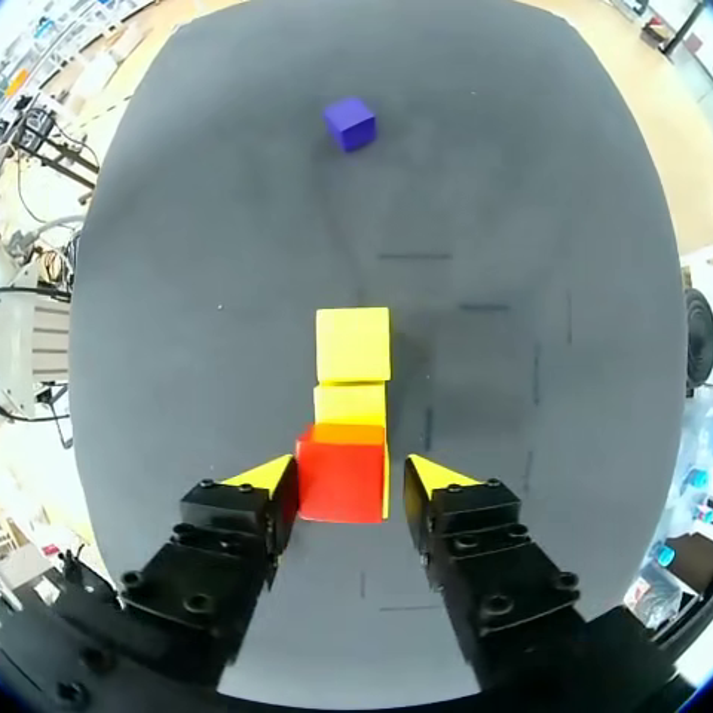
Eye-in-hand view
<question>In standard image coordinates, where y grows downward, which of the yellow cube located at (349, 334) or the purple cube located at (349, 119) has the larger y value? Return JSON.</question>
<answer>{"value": "the yellow cube"}</answer>
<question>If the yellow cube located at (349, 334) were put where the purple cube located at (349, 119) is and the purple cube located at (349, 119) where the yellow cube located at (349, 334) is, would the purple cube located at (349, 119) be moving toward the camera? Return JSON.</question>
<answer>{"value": "yes"}</answer>
